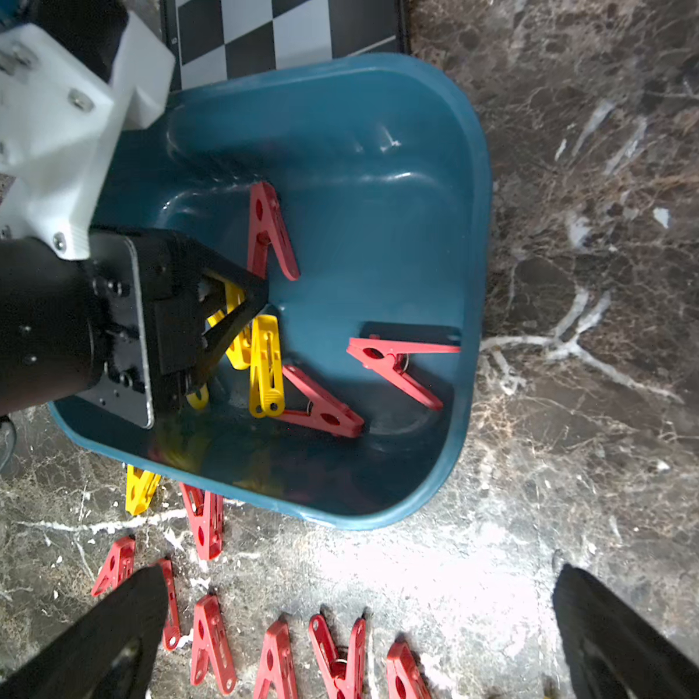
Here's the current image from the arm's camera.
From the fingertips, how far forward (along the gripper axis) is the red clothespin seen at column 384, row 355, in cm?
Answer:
around 11.5 cm
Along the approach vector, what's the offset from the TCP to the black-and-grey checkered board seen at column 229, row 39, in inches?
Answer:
around 7.8 in
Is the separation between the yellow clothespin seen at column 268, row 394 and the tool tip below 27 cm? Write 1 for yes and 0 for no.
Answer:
1
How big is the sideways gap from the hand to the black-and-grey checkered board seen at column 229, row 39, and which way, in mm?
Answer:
left by 71 mm
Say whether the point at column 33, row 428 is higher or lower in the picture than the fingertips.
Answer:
higher
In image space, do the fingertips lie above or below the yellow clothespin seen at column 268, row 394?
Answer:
below
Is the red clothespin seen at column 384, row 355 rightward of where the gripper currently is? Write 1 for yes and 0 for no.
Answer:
1
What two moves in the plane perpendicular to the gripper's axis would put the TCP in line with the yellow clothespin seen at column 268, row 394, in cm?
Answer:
left by 5.2 cm / down by 3.0 cm
